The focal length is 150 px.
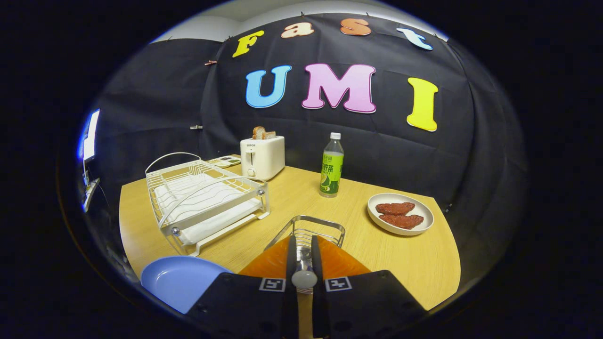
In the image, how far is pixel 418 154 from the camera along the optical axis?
0.537 meters

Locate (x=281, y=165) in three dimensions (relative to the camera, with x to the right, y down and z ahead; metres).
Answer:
(-0.099, -0.047, 0.606)

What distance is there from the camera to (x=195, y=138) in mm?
861

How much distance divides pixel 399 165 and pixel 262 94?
782 mm

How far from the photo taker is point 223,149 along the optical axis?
91.7 cm

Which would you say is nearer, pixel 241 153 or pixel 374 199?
pixel 374 199

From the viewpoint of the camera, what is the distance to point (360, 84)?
52.3 centimetres

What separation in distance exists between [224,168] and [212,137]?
1.518 feet

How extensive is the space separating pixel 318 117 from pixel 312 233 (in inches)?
21.93

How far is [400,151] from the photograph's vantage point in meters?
0.565

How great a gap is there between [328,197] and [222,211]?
29.4cm

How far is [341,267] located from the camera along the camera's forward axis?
8.4 cm

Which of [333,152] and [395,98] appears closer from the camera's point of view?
[333,152]

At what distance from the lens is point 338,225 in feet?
0.969

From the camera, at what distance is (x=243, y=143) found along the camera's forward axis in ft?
1.565

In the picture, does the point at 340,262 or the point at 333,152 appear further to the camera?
the point at 333,152

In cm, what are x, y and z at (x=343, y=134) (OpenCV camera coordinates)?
(16.3, -20.4, 63.0)

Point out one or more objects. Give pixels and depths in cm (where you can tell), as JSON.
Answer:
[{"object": "wire basket", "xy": [325, 227]}, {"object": "wooden table", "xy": [424, 268]}, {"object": "green-labelled bottle", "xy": [331, 165], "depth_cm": 40.9}, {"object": "blue plate", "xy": [176, 281]}, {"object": "spoon", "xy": [304, 278]}, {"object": "white wire dish rack", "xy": [202, 197]}]
